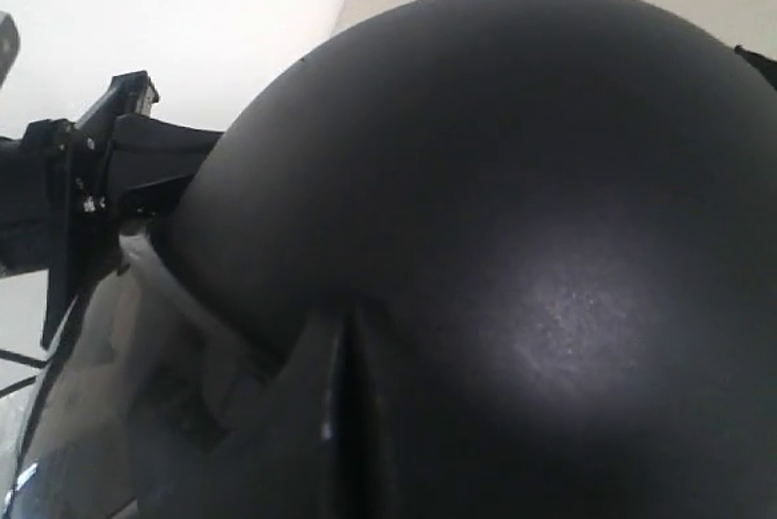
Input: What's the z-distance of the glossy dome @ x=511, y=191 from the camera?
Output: 4.1 inches or so.
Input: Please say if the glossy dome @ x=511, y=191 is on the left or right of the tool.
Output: Looks like right.
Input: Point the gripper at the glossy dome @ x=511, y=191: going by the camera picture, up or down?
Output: Should be up.
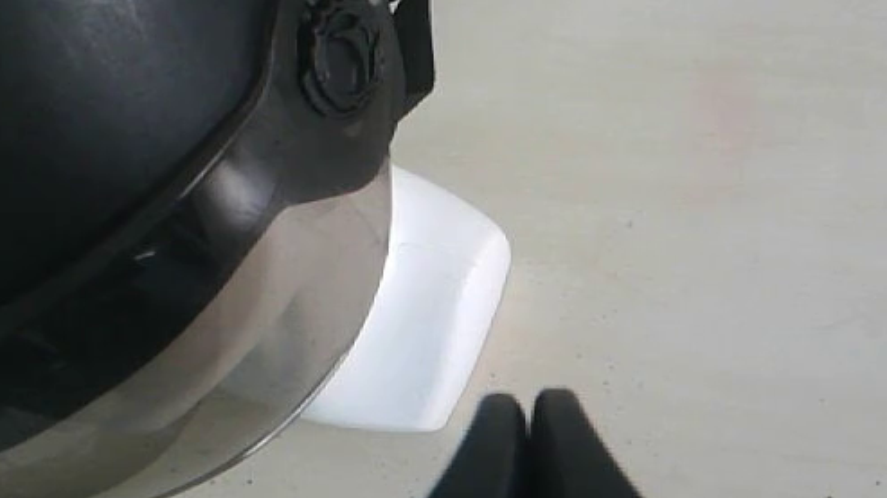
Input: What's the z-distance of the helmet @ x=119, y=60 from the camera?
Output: 7.3 inches or so.
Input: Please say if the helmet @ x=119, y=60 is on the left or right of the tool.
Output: Looks like left.
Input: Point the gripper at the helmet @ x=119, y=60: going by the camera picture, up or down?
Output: Should be up.
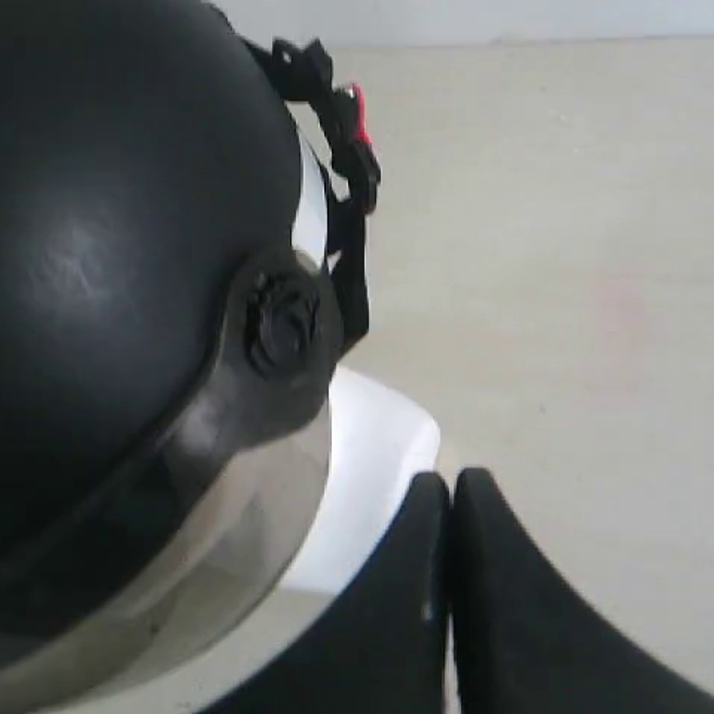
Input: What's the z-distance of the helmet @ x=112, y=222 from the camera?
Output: 7.1 inches or so.
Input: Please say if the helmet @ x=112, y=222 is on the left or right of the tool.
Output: Looks like left.
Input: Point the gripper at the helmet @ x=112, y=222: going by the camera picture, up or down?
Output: Should be up.
